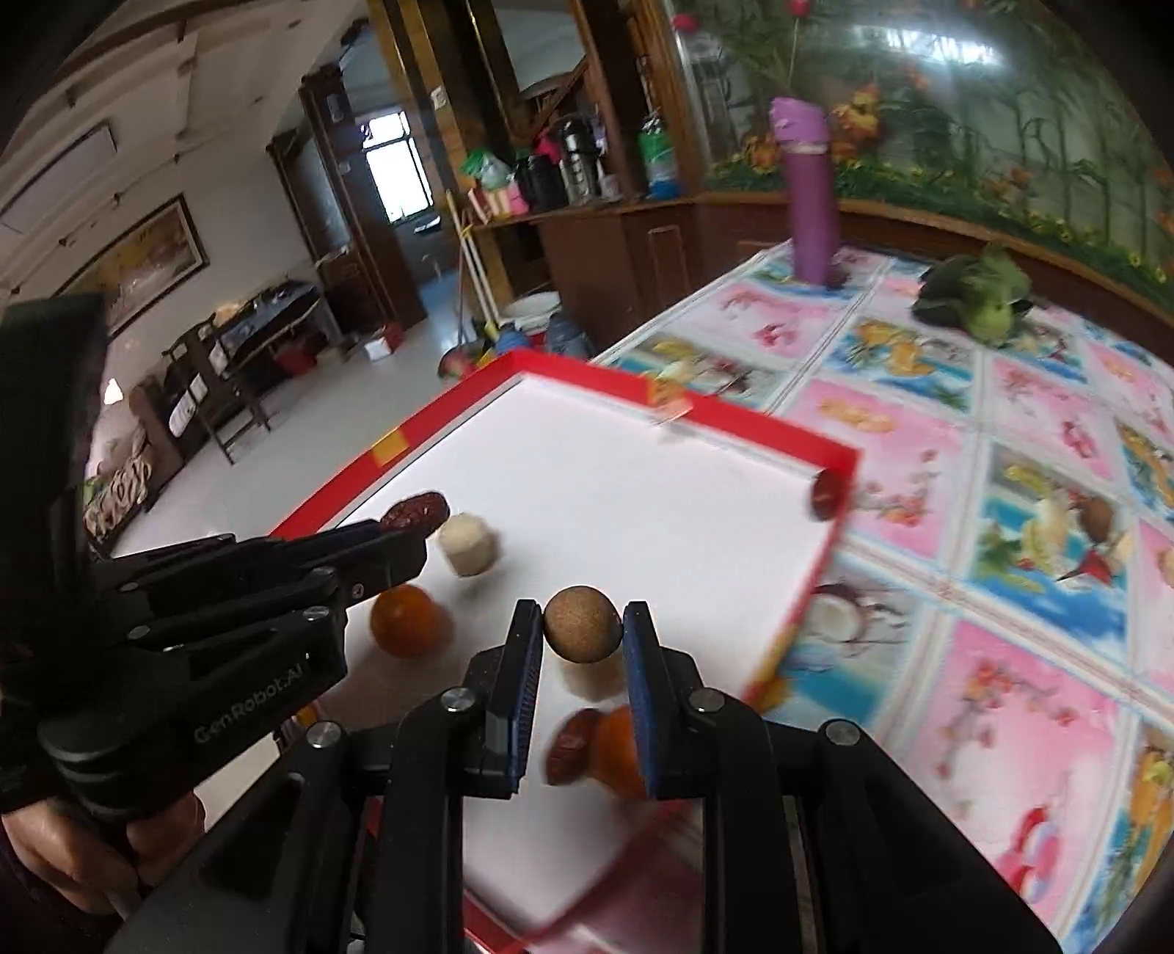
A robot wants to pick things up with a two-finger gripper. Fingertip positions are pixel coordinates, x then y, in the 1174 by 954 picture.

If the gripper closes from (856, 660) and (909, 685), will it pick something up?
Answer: No

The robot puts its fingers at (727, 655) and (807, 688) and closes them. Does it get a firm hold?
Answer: Yes

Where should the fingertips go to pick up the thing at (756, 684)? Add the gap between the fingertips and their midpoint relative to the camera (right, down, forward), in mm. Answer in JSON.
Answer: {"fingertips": [[739, 657], [796, 687]], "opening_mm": 26, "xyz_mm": [70, 66, 152]}

